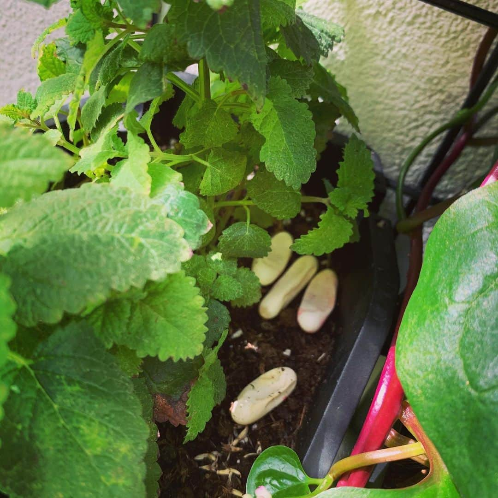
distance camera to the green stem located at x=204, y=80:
28.7 cm
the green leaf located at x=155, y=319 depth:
23.8 cm
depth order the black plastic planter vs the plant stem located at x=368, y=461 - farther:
the black plastic planter
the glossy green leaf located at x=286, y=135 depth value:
27.3 cm
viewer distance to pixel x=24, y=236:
22.1 cm
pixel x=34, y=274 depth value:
21.5 cm
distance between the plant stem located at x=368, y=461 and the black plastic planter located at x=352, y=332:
7.3 cm
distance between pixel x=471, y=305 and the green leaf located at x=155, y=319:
10.3 cm
